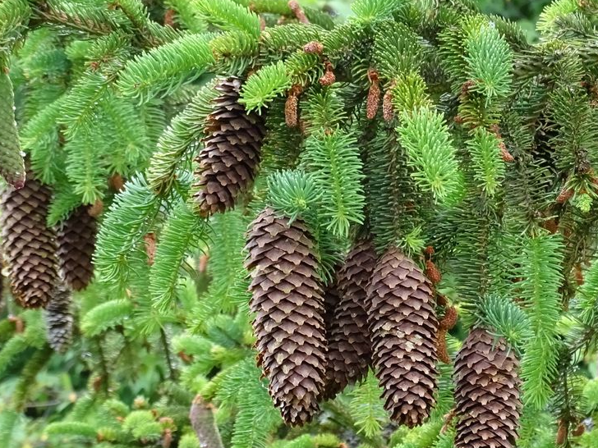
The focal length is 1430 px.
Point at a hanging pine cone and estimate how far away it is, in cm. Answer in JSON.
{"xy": [287, 314], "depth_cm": 84.8}
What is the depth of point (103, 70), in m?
1.006
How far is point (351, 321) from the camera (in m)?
0.899
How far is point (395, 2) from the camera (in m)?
0.925
